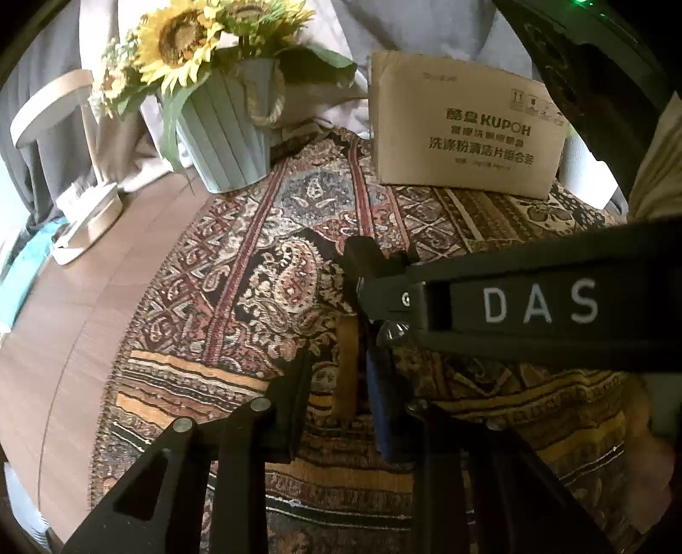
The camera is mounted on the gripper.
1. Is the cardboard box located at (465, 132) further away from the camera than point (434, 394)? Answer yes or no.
yes
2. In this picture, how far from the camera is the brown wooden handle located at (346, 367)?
0.132 m
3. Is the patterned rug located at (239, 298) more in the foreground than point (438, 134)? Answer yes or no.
yes
